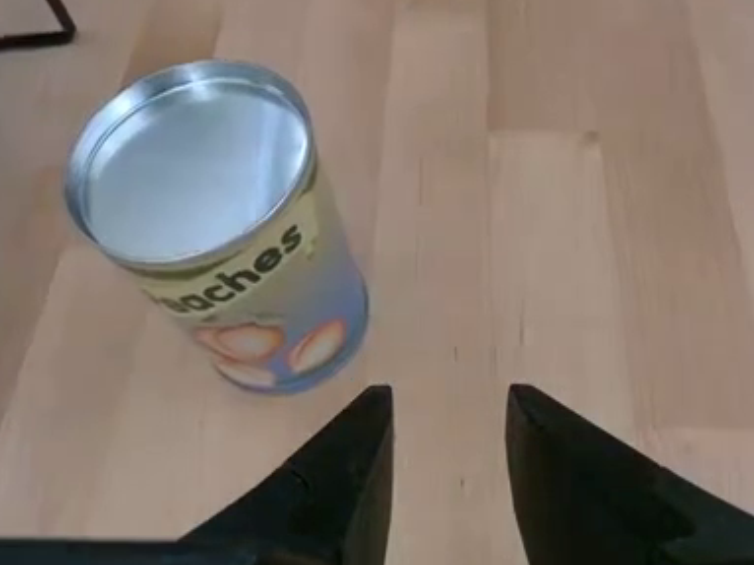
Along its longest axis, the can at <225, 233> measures 4.5 in.
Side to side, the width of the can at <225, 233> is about 2.3 in.
